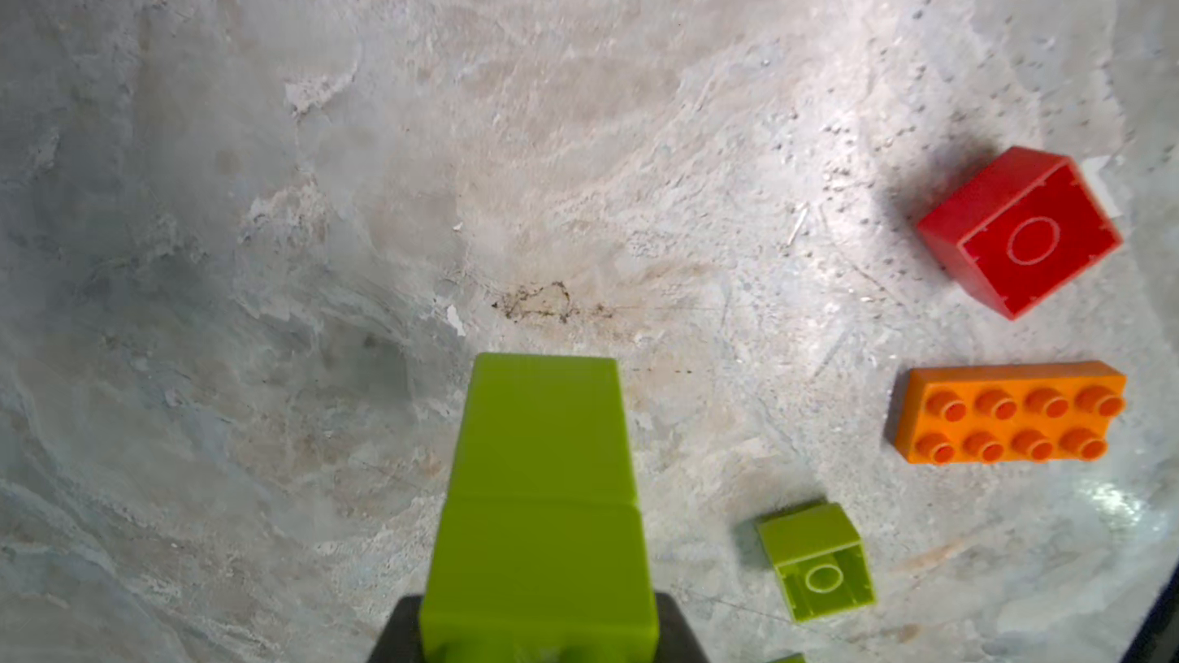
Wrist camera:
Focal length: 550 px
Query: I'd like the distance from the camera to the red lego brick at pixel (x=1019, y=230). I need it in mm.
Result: approx. 153 millimetres
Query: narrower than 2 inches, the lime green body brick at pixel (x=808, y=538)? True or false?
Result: true
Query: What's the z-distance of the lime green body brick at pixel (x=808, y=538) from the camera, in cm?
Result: approx. 20.7 centimetres
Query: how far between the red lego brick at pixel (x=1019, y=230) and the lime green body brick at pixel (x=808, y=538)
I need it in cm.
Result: approx. 12.0 centimetres
